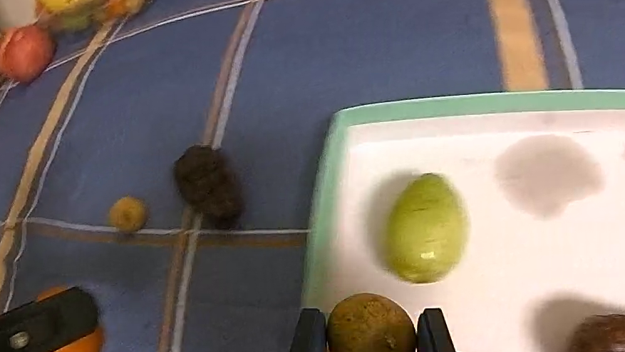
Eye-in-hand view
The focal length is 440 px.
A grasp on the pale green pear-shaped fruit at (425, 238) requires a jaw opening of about 0.036m.
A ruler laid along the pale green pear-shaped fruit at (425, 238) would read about 0.052m.
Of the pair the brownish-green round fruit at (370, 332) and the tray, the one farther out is the tray.
